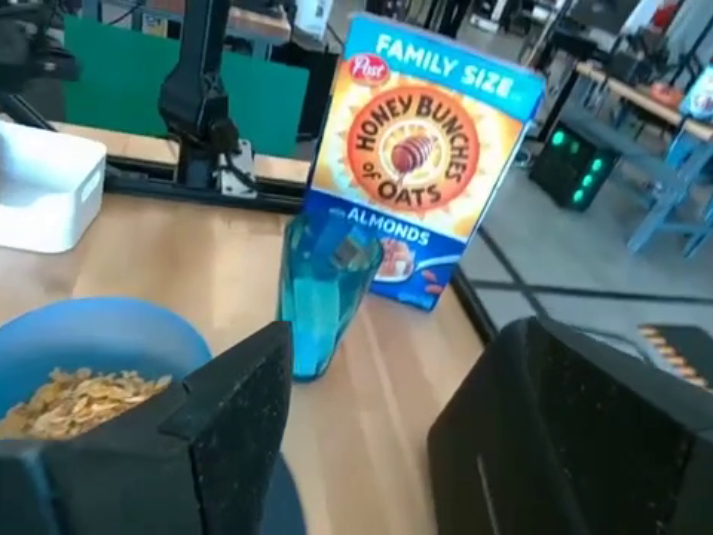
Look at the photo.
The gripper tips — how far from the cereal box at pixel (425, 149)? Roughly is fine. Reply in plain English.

Straight-line range from the fingertips to the cereal box at pixel (425, 149): 44 cm.

